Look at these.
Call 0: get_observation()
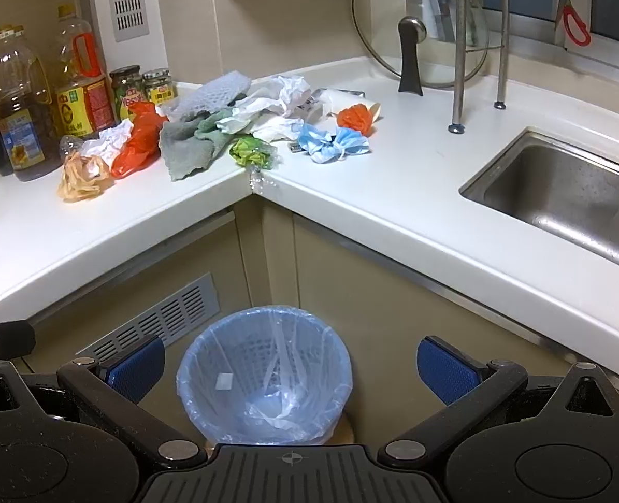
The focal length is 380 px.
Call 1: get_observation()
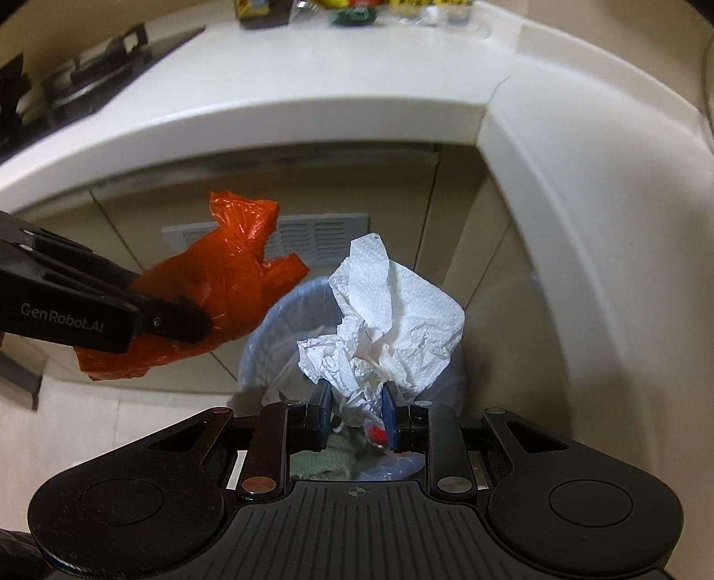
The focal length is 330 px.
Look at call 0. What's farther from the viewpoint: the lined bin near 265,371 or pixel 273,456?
The lined bin near 265,371, by depth.
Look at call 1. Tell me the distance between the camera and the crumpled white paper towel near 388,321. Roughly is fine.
Roughly 139 millimetres.
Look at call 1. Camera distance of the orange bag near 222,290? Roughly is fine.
That's 182 millimetres.
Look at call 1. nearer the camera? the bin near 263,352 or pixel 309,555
Closer: pixel 309,555
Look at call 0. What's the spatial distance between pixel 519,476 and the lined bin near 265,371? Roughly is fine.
It comes to 667 millimetres.
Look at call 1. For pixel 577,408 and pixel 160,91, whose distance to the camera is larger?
I'd go with pixel 160,91.
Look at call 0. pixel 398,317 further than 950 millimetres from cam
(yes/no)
no
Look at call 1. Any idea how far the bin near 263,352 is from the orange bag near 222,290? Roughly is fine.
Looks like 201 millimetres.
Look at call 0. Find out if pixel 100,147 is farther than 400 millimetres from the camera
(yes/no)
yes
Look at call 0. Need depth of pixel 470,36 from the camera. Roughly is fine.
Pixel 470,36 sits about 750 millimetres away.
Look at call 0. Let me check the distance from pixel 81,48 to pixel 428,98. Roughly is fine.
roughly 720 millimetres
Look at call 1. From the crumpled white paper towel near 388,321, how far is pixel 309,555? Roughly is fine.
roughly 107 millimetres
